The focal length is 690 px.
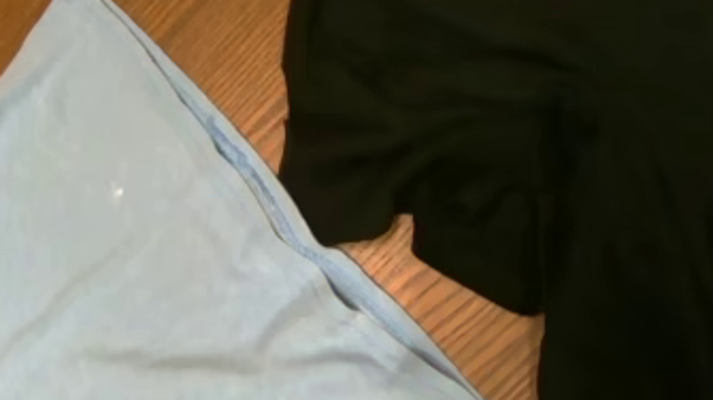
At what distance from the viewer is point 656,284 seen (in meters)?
0.344

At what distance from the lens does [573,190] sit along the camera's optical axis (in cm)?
35.1

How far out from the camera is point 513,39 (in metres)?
0.380

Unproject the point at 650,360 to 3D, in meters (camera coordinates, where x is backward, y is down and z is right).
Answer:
(-0.350, 0.078, 0.140)

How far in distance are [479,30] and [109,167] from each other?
0.231 meters

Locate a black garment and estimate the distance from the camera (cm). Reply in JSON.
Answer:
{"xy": [658, 113], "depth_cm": 37.0}

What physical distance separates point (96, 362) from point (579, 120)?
0.303 m

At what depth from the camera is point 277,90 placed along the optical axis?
41.2 centimetres

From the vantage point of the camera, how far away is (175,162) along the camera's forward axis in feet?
1.351

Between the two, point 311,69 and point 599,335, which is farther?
point 311,69

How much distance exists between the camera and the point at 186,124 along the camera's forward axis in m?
0.414

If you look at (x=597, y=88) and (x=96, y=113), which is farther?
(x=96, y=113)

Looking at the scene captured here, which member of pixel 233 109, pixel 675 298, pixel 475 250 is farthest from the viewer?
pixel 233 109

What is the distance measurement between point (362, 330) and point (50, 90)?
25.0cm

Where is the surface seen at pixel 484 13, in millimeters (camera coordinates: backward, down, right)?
(-389, -100, 67)

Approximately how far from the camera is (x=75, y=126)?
423mm

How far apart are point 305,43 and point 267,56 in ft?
0.088

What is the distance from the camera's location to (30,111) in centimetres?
42.7
